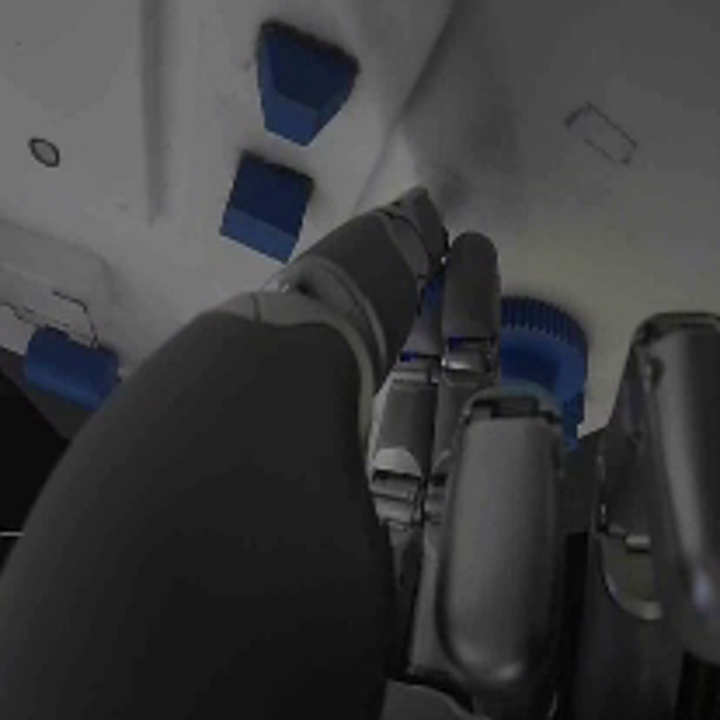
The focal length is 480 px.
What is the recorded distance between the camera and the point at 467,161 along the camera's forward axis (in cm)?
12.9

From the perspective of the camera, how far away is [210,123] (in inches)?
4.76

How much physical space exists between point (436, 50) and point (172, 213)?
11.0 cm

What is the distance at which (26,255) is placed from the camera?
186mm

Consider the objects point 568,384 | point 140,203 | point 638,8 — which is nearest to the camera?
point 638,8

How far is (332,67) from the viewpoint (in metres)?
0.100

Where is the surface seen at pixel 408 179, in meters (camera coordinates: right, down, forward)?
(0.015, -0.043, 0.138)

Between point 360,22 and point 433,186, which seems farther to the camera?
point 433,186

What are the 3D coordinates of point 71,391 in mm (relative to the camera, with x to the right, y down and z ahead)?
(-184, 14, 264)

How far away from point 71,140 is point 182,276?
7.6 centimetres

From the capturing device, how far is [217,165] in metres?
0.134

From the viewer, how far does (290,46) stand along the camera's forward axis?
98 mm

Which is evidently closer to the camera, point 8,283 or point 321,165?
point 321,165

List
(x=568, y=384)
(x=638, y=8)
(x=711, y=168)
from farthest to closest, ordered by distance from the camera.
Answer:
(x=568, y=384), (x=711, y=168), (x=638, y=8)

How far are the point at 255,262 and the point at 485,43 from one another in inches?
3.97

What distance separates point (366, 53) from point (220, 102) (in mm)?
41

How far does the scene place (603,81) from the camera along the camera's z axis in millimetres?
100

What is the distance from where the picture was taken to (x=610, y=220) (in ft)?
0.430

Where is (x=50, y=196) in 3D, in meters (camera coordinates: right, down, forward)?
(-0.128, -0.057, 0.166)

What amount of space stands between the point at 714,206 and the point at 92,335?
0.265 metres

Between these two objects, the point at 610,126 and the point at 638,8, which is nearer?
the point at 638,8

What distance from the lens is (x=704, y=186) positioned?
112mm

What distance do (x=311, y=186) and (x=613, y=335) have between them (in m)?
0.123
